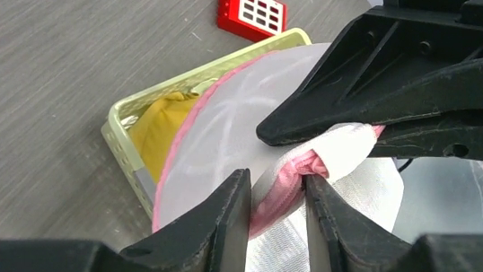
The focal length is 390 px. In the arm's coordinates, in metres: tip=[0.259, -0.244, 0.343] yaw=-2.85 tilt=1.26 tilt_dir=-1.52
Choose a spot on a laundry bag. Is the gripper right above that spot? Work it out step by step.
Laundry bag: at (217, 145)
Where the gripper would land: (91, 221)
Offset right in the picture ≈ 0.000 m
Offset up in the picture ≈ 0.022 m
Picture right, in the arm's axes = (cos(yaw), sin(yaw)) = (cos(-2.85), sin(-2.85)) = (-0.958, -0.287)
Picture up, in the arm's axes = (-sin(yaw), cos(yaw)) = (0.287, -0.958)
Move = offset right · picture right + offset up · picture up = 0.000 · (-0.958, -0.287) + 0.022 · (0.287, -0.958) = (0.006, -0.021) m
Goal = tip + move = (0.259, -0.244) + (0.006, -0.021) = (0.265, -0.265) m
Distance to move = √(0.006² + (-0.021)²) = 0.022 m
Lined up (within 0.02 m)? 0.022 ≥ 0.02, so no
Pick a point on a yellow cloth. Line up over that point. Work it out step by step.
Yellow cloth: at (154, 129)
Where the gripper would land: (91, 221)
Offset right in the picture ≈ 0.047 m
Offset up in the picture ≈ 0.101 m
Picture right, in the arm's axes = (cos(yaw), sin(yaw)) = (cos(-2.85), sin(-2.85)) = (-0.958, -0.287)
Picture up, in the arm's axes = (-sin(yaw), cos(yaw)) = (0.287, -0.958)
Move = offset right · picture right + offset up · picture up = 0.047 · (-0.958, -0.287) + 0.101 · (0.287, -0.958) = (-0.016, -0.110) m
Goal = tip + move = (0.259, -0.244) + (-0.016, -0.110) = (0.243, -0.354) m
Distance to move = √((-0.016)² + (-0.110)²) = 0.111 m
Lined up already (within 0.02 m)? 0.111 ≥ 0.02, so no
